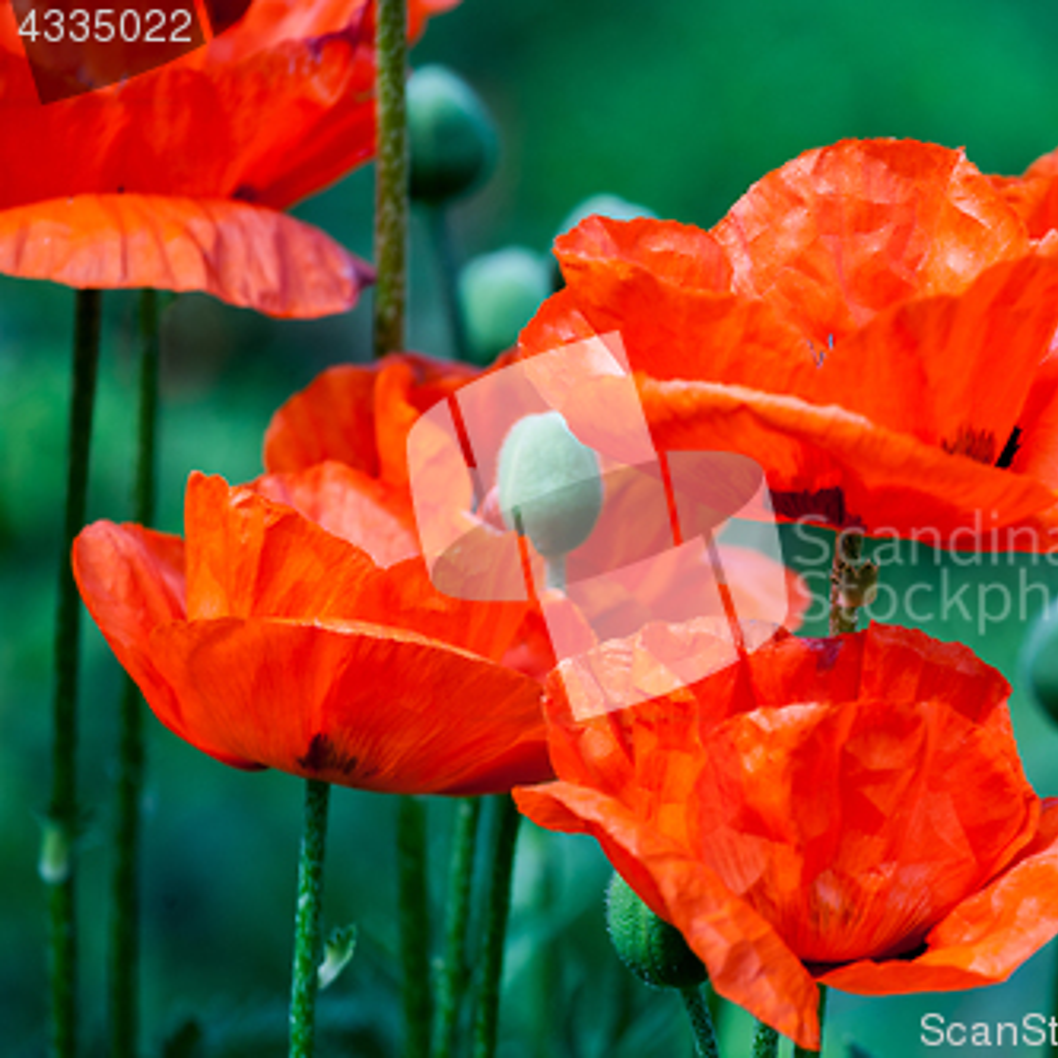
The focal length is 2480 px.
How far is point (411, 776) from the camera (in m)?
0.42
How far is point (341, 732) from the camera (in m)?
0.41
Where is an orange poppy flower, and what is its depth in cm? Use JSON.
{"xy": [881, 351], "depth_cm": 37.2}
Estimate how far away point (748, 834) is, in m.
0.37
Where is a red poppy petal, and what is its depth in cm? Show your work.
Location: (354, 703)
Opposite edges: (150, 652), (544, 745)
Size in the image = √((544 − 150)² + (745 − 652)²) = 405 px
True size ≈ 6.6 cm
Distance = focal length × true size ÷ size in the image = 2480 × 6.6 ÷ 405 = 40.4 cm
